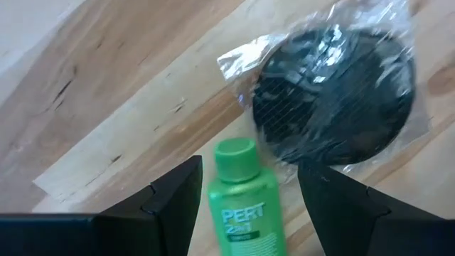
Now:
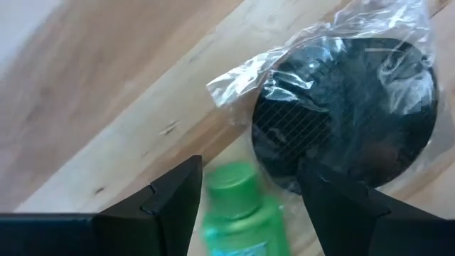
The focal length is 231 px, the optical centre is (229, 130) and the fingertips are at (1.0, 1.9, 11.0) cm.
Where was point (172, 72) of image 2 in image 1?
[182, 59]
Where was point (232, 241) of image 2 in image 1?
[234, 201]
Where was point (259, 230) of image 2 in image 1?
[259, 192]
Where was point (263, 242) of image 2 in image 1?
[261, 203]
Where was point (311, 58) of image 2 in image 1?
[307, 44]
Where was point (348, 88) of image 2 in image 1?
[337, 72]
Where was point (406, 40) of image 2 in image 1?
[389, 35]
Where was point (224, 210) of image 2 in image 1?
[228, 174]
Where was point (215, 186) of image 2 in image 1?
[221, 153]
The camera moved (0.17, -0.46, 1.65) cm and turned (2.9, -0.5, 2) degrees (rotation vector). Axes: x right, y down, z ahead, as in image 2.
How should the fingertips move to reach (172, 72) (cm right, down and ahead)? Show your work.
Match in image 1: (182, 59)
Lens distortion: small
Without the rotation = (182, 59) rotated by (-2.9, 0.5, -2) degrees = (183, 73)
Disparity in x = 183 − 172 = 11 px
Pixels from centre = 183 − 229 = -46 px
Depth = (focal length × move right − pixels from centre × move ahead) / disparity = (231 × 0.17 − (-46) × 1.65) / 11 = (39.27 − (-75.9)) / 11 = 115.17 / 11 = 10.5 cm
Right of the camera = (x − centre x) × depth / focal length = (172 − 229) × 10.5 / 231 = -2.6 cm
Down from the camera = (y − centre y) × depth / focal length = (72 − 130) × 10.5 / 231 = -2.6 cm
Offset = (right, down, depth) − fingertips = (-2.6, -2.6, 10.5) − (1.0, 1.9, 11.0) = (-3.6, -4.5, -0.5) cm
Would closing now pinch that exact spot? no
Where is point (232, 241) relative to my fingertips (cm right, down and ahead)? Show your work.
Match in image 1: (234, 201)
Lens distortion: small
Without the rotation = (234, 201) rotated by (-2.9, 0.5, -2) degrees = (239, 214)
Disparity in y = 214 − 241 = -27 px
Pixels from centre = 214 − 130 = 84 px
Depth = (focal length × move down − pixels from centre × move ahead) / disparity = (231 × (-0.46) − 84 × 1.65) / (-27) = (-106.26 − 138.6) / (-27) = -244.86 / (-27) = 9.1 cm
Right of the camera = (x − centre x) × depth / focal length = (232 − 229) × 9.1 / 231 = 0.1 cm
Down from the camera = (y − centre y) × depth / focal length = (241 − 130) × 9.1 / 231 = 4.4 cm
Offset = (right, down, depth) − fingertips = (0.1, 4.4, 9.1) − (1.0, 1.9, 11.0) = (-0.9, 2.5, -1.9) cm
Would closing now pinch that exact spot? maybe
